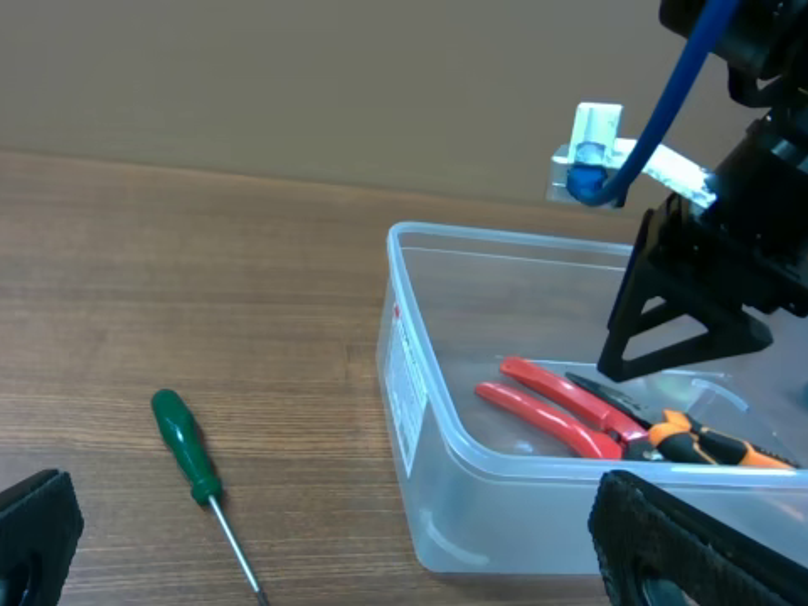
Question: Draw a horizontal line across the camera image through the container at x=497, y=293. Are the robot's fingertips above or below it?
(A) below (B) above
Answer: A

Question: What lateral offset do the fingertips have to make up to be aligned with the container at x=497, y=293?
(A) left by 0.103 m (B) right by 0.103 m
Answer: B

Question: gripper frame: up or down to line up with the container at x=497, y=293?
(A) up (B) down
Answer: B

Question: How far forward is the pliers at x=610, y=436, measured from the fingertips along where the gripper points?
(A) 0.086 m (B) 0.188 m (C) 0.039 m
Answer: B

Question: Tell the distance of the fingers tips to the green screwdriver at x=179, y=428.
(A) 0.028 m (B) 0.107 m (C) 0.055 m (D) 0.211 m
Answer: D

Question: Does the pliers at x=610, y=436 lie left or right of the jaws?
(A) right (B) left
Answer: A

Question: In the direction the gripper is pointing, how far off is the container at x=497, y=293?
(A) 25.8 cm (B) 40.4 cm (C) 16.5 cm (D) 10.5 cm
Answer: A

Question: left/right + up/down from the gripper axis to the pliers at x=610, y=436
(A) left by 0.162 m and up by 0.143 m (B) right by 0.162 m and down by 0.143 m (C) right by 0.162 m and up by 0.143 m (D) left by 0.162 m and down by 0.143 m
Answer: B

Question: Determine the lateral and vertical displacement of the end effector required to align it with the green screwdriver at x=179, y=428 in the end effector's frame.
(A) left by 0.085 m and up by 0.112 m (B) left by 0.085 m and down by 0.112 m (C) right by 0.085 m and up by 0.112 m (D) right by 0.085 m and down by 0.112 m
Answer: B

